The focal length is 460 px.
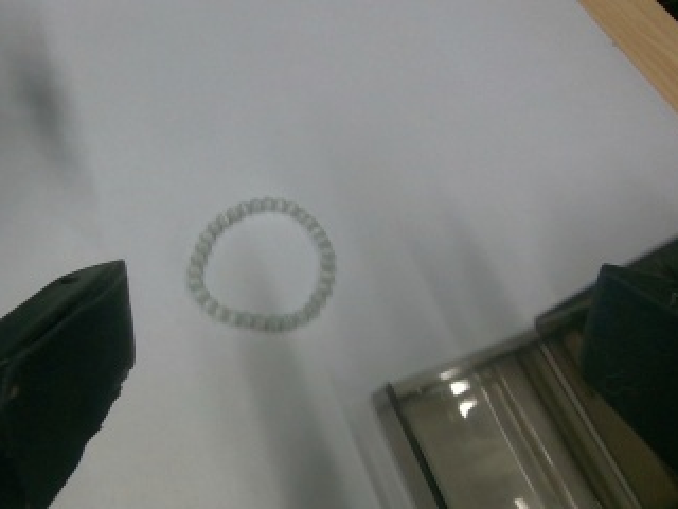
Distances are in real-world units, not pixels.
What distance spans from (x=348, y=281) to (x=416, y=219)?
4.9cm

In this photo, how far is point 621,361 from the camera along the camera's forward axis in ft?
0.266

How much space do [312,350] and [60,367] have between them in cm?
13.3

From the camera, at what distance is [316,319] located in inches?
7.81

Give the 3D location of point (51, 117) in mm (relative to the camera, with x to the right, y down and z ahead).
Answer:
(-144, -69, 221)

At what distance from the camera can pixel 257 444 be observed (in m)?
0.173

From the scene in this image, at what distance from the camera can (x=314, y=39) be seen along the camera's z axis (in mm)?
274

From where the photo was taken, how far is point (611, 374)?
0.272 feet

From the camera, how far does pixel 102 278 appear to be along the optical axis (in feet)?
0.254

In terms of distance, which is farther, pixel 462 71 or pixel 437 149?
pixel 462 71

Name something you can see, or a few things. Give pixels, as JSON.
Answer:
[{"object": "bracelet", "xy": [263, 264]}]

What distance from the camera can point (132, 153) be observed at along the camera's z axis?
220 millimetres

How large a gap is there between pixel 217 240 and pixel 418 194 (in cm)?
10.3

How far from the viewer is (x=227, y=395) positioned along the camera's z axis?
179 millimetres

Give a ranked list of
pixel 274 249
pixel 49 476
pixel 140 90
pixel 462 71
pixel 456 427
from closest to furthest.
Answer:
pixel 49 476 < pixel 456 427 < pixel 274 249 < pixel 140 90 < pixel 462 71

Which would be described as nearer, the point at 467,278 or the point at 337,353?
the point at 337,353

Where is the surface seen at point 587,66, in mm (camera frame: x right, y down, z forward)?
(156, -118, 299)

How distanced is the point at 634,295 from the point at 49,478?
93mm
